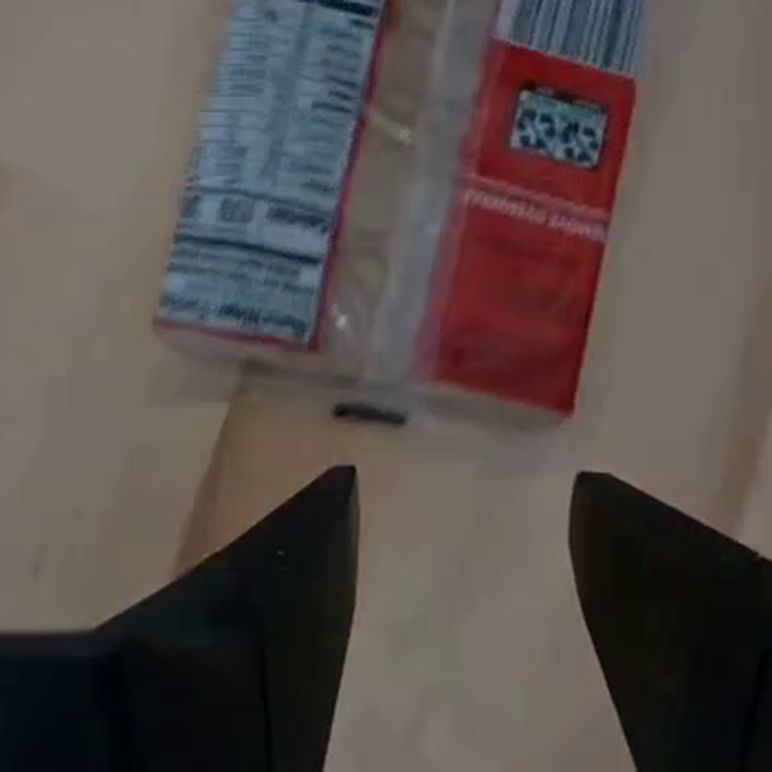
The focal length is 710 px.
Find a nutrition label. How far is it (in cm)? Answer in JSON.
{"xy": [260, 212], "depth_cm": 16.3}
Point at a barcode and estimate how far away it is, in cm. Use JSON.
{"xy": [572, 20], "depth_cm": 17.6}
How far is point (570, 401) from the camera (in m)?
0.176
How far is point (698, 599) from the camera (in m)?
0.070
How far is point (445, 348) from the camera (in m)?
0.171
